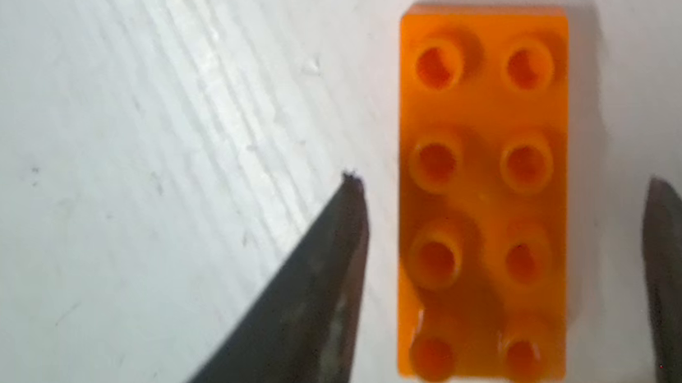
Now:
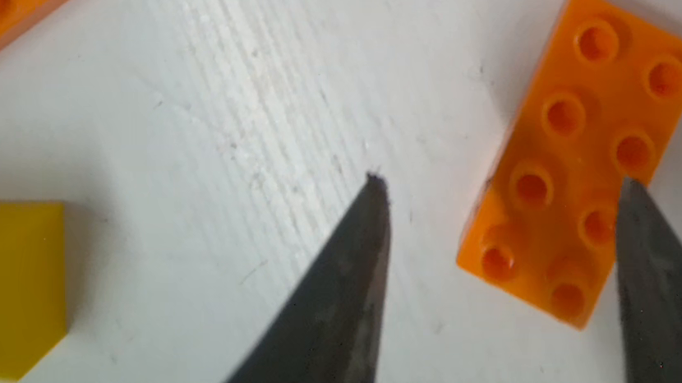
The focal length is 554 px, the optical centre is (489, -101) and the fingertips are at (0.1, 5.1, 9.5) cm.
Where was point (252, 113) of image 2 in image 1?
[56, 131]
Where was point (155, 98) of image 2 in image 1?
out of view
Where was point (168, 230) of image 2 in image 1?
out of view
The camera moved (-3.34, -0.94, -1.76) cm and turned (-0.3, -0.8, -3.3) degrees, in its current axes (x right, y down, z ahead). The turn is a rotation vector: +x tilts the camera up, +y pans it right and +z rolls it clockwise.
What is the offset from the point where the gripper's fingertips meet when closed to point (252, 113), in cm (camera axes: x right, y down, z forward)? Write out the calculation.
In image 1: (56, 131)
Lens distortion: small
With the camera's turn undone = (56, 131) rotated by (0.3, 0.8, 3.3) degrees = (57, 100)
Parallax in x = 57 - 252 = -195 px
Pixels from centre = 57 - 489 = -432 px
Depth = (focal length * move right - pixels from centre * move ahead) / parallax = (554 * (-3.34) - (-432) * (-1.76)) / (-195) = (-1850.36 - 760.32) / (-195) = -2610.68 / (-195) = 13.4 cm
Right of the camera ≈ -5.7 cm
Down from the camera ≈ 4.9 cm
From the fingertips = (right, down, depth) - fingertips = (-5.7, 4.9, 13.4) - (0.1, 5.1, 9.5) = (-5.8, -0.2, 3.9) cm
Between the fingers? no
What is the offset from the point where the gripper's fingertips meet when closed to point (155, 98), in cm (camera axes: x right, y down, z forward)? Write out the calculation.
In image 1: out of view, so can't triangulate
Estimated depth ≈ 13.4 cm
Right of the camera ≈ -8.1 cm
Down from the camera ≈ 4.5 cm
From the fingertips = (right, down, depth) - fingertips = (-8.1, 4.5, 13.4) - (0.1, 5.1, 9.5) = (-8.2, -0.6, 3.9) cm
Between the fingers? no
